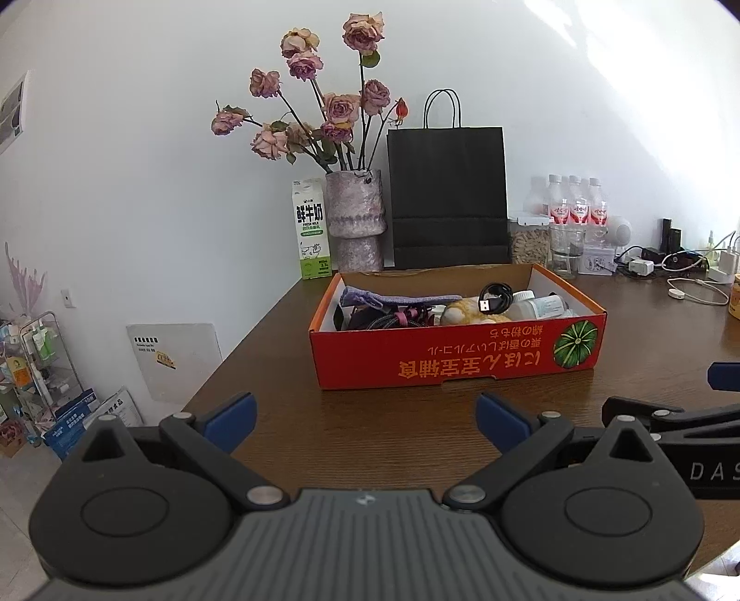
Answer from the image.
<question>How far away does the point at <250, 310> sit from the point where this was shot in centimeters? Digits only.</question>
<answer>96.5</answer>
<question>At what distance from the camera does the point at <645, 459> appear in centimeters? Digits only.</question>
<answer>6.3</answer>
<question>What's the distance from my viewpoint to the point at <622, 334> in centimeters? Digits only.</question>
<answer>40.4</answer>
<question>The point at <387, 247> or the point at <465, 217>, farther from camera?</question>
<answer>point at <387, 247></answer>
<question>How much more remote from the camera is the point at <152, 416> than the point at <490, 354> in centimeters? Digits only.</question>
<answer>87.9</answer>
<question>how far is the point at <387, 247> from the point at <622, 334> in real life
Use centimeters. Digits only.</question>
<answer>56.2</answer>
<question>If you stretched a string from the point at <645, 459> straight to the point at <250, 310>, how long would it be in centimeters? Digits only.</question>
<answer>99.3</answer>
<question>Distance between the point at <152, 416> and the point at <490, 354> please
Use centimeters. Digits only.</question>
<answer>142.2</answer>
